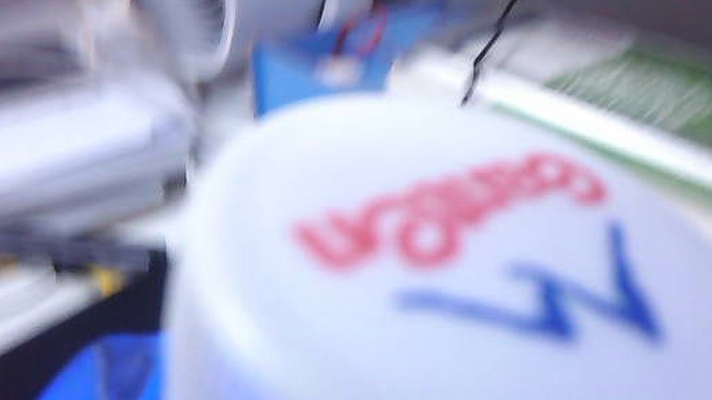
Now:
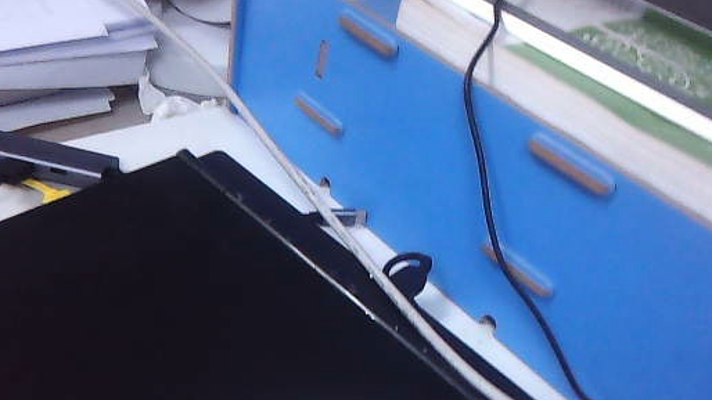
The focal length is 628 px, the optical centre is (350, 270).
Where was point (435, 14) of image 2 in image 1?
[415, 89]
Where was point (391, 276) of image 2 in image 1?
hidden
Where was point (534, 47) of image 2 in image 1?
[507, 105]
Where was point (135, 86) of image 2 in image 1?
[182, 179]
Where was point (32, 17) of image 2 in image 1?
[87, 130]
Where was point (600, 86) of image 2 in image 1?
[573, 131]
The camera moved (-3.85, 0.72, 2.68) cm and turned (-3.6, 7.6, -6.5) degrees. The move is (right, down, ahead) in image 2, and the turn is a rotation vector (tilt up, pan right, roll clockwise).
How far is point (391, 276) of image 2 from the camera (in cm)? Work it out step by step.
In image 1: hidden, so can't triangulate
Depth ≈ 33.0 cm
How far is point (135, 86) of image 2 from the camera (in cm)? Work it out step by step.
In image 1: (182, 179)
Lens distortion: small
Without the rotation = (182, 179) rotated by (3.6, -7.6, 6.5) degrees = (101, 109)
Parallax in x = 101 − 135 = -34 px
Pixels from centre = 101 − 350 = -249 px
Depth = (focal length × move right − pixels from centre × move ahead) ÷ parallax = (628 × (-3.85) − (-249) × 2.68) ÷ (-34) = (-2417.8 − (-667.32)) ÷ (-34) = -1750.48 ÷ (-34) = 51.5 cm
